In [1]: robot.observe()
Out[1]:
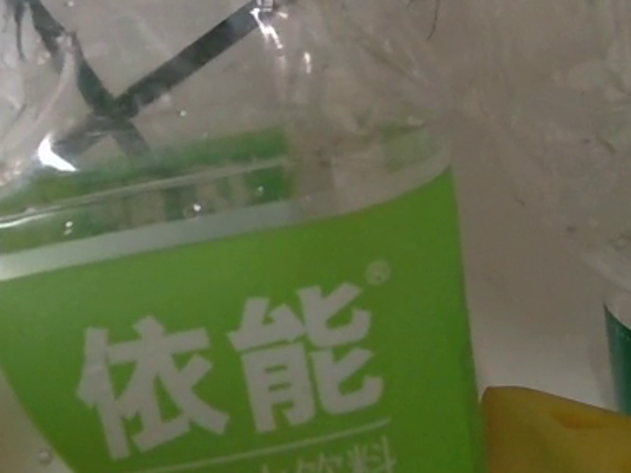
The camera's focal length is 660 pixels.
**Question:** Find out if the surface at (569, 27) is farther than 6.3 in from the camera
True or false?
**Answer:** False

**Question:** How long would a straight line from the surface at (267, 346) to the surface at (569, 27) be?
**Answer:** About 3.2 in

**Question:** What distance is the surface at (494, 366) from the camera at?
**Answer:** About 5.0 in

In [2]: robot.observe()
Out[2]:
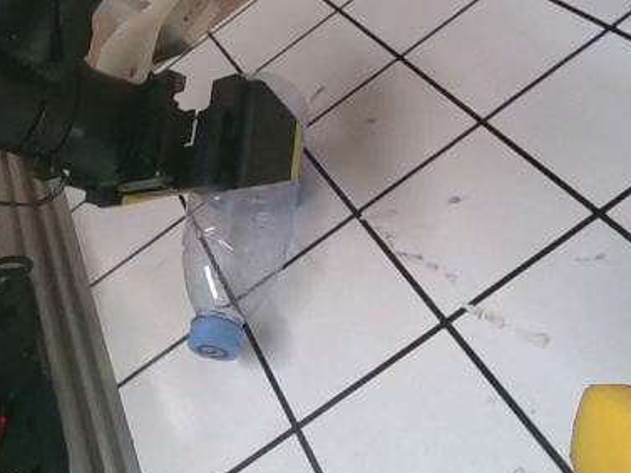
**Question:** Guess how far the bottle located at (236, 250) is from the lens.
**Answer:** About 16.2 in

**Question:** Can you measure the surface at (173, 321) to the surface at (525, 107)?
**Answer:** About 10.6 in

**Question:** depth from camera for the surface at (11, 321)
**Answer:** About 19.8 in

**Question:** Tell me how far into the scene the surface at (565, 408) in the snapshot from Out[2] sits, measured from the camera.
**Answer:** About 12.9 in

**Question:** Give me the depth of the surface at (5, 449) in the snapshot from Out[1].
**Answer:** About 2.3 in

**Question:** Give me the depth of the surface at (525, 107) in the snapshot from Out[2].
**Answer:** About 16.9 in

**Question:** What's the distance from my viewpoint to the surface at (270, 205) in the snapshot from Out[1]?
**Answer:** About 2.2 in

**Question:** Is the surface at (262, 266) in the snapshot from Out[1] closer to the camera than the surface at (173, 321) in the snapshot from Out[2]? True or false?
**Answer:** True

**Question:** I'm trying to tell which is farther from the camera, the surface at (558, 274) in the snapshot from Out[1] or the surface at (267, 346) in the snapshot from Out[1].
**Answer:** The surface at (558, 274) in the snapshot from Out[1]

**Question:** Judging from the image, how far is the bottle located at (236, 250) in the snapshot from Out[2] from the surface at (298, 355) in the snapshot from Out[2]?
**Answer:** About 2.9 in

